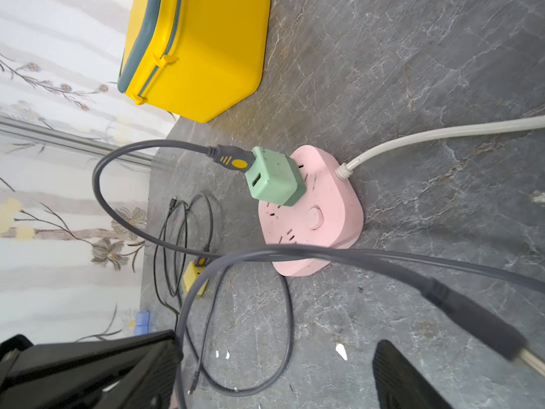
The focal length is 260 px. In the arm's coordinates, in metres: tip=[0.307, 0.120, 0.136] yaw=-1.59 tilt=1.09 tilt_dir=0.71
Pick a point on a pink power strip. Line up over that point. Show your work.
Pink power strip: at (323, 221)
Where the gripper would land: (422, 328)
Offset right in the picture ≈ -0.051 m
Offset up in the picture ≈ 0.072 m
Picture right, in the arm's axes = (cos(yaw), sin(yaw)) = (cos(-1.59), sin(-1.59)) = (-0.019, -1.000)
Picture up, in the arm's axes = (-sin(yaw), cos(yaw)) = (1.000, -0.019)
Move = offset right × picture right + offset up × picture up = -0.051 × (-0.019, -1.000) + 0.072 × (1.000, -0.019) = (0.073, 0.050) m
New position = tip + move = (0.307, 0.120) + (0.073, 0.050) = (0.380, 0.170) m
Distance to move = √(0.073² + 0.050²) = 0.088 m
Lined up before moving (within 0.02 m)? 0.088 ≥ 0.02, so no
